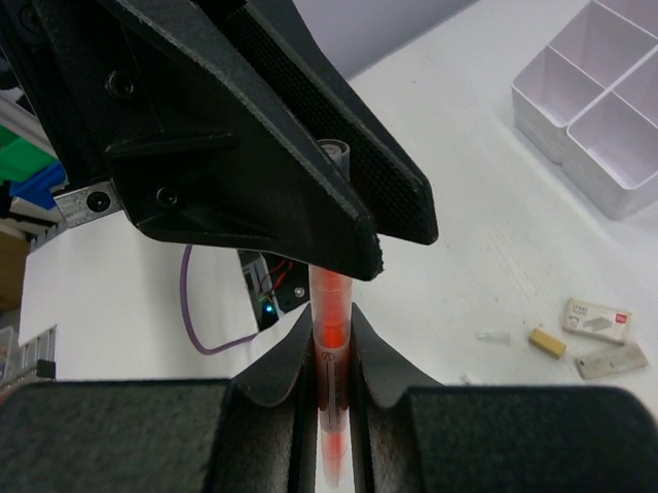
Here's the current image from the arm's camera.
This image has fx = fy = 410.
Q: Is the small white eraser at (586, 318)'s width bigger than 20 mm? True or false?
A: true
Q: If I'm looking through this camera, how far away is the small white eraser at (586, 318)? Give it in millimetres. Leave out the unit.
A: 390
